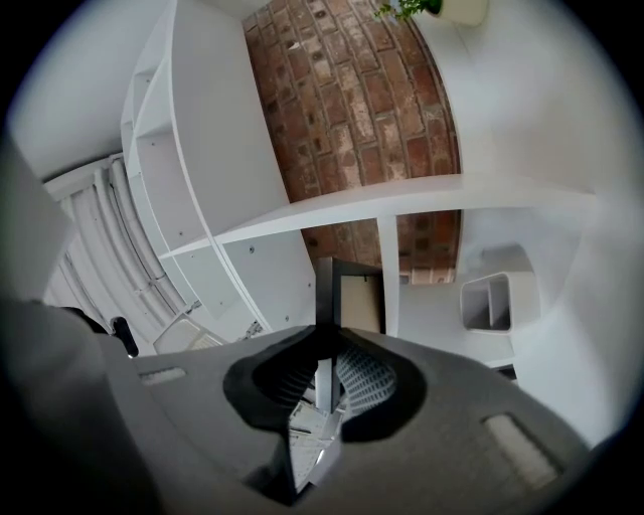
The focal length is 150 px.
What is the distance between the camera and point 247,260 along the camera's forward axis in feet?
0.880

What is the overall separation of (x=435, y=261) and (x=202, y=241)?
1.992 feet

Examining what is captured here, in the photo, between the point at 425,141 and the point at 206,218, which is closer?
the point at 206,218

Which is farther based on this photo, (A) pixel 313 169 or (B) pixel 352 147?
(A) pixel 313 169

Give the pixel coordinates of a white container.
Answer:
(493, 302)

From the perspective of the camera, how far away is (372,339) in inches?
3.44

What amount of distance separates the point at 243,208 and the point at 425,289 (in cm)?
48.0

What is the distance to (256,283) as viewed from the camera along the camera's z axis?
0.283m

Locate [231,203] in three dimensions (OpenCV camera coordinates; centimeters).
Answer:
(-17.8, -9.9, 25.8)

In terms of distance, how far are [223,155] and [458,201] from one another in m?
0.364

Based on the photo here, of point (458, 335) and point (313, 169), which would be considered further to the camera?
point (313, 169)

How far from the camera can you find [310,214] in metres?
0.142

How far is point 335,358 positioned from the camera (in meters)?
0.105

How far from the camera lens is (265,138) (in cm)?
33.2

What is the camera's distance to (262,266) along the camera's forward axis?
0.989ft

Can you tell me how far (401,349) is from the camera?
0.071m

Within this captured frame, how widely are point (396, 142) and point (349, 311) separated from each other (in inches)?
16.27

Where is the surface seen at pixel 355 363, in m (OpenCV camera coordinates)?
(0.020, 0.069, 0.084)
